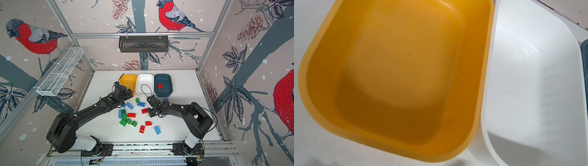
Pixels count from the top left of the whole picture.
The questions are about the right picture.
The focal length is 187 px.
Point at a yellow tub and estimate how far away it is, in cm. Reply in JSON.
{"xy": [401, 47], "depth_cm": 25.4}
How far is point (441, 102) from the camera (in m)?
0.250
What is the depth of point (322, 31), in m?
0.159
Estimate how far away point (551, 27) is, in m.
0.311
